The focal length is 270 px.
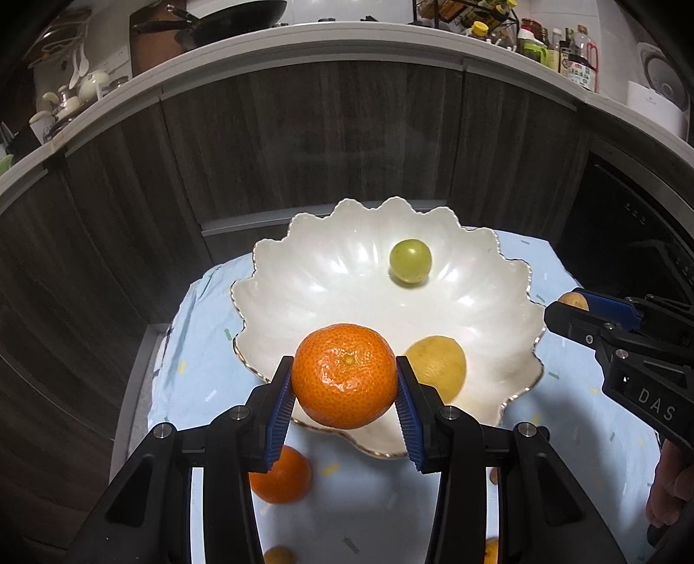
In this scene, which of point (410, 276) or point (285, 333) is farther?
point (410, 276)

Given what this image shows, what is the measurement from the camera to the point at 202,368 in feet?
0.77

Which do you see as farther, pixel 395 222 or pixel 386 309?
pixel 395 222

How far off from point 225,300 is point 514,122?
0.66 m

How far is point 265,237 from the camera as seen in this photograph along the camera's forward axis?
1.915ft

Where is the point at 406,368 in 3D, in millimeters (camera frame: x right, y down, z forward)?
(26, 30, 105)

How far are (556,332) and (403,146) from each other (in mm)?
470

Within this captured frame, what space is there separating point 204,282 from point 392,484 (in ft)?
1.03

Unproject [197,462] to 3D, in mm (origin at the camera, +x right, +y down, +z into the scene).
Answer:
(-45, 52, 61)

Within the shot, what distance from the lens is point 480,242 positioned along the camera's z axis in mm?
275

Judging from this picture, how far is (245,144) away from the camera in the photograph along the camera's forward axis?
16.96 inches

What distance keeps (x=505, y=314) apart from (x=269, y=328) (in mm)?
231

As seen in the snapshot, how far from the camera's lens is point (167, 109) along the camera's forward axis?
335 mm

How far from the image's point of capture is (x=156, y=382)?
0.22 metres

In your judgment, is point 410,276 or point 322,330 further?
point 410,276

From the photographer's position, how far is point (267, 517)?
0.475ft

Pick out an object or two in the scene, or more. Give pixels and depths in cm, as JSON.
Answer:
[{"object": "white bowl", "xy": [303, 277], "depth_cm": 29.0}]

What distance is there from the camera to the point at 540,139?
425mm
